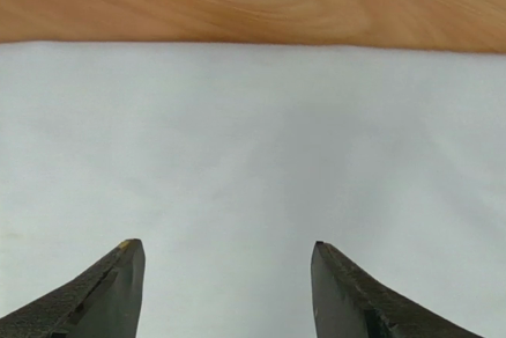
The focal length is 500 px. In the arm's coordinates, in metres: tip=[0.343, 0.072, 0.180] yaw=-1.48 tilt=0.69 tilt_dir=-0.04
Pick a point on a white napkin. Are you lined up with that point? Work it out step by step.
White napkin: at (488, 170)
Spot straight below the gripper: (200, 165)
Offset right in the picture: about 0.195 m
Offset up in the picture: about -0.004 m
Picture right, in the arm's axes = (cos(yaw), sin(yaw)) = (cos(-1.48), sin(-1.48)) = (0.091, -0.996)
Picture up, in the arm's axes = (-sin(yaw), cos(yaw)) = (0.996, 0.091)
Move = offset right * picture right + offset up * picture up = 0.195 * (0.091, -0.996) + (-0.004) * (0.996, 0.091) = (0.014, -0.195) m
New position = tip + move = (0.343, 0.072) + (0.014, -0.195) = (0.357, -0.123) m
Length of the move = sqrt(0.014^2 + (-0.195)^2) = 0.196 m
Lined up (within 0.02 m)? 0.196 >= 0.02, so no
